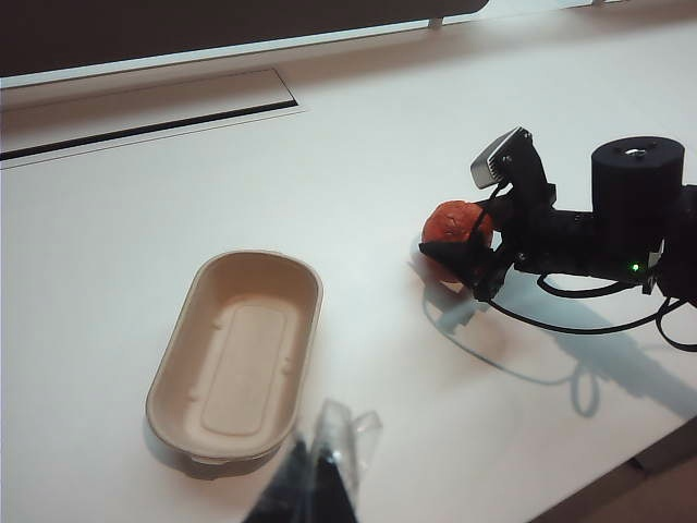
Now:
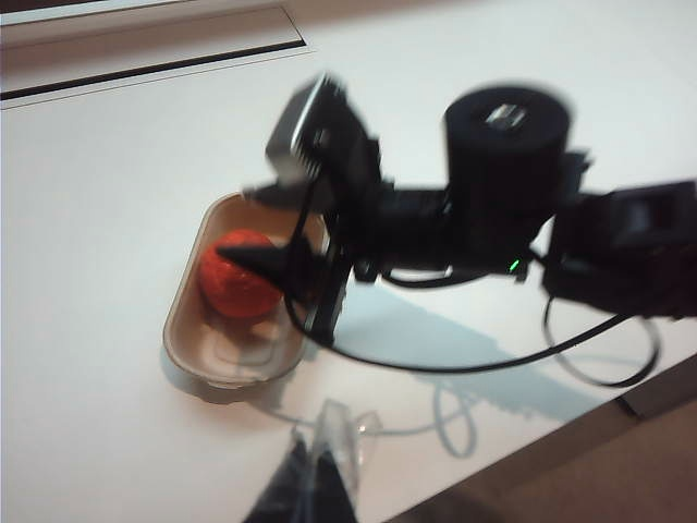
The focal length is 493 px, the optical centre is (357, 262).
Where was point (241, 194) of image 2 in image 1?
[237, 253]
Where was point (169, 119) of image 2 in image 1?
[162, 178]
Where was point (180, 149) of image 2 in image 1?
[172, 208]
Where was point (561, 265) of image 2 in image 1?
moved
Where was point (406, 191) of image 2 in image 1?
moved
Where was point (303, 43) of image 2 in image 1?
[295, 102]
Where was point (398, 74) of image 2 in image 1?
[390, 132]
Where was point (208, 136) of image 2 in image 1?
[201, 195]
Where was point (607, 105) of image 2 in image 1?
hidden
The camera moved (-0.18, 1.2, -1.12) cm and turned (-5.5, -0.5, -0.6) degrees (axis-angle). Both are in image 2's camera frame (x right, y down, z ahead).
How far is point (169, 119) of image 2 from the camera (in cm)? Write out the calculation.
Same point in image 1: (162, 178)
Lens distortion: small
Corrected for the turn = (162, 178) rotated by (5.5, 0.5, 0.6) degrees = (164, 127)
Shift in y = 127 - 119 = 8 px, too small to triangulate
Estimated depth ~ 58.5 cm
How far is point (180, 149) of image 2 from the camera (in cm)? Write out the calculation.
Same point in image 1: (172, 208)
Lens distortion: small
Corrected for the turn = (172, 208) rotated by (5.5, 0.5, 0.6) degrees = (175, 158)
Shift in y = 158 - 149 = 9 px, too small to triangulate
Estimated depth ~ 56.1 cm
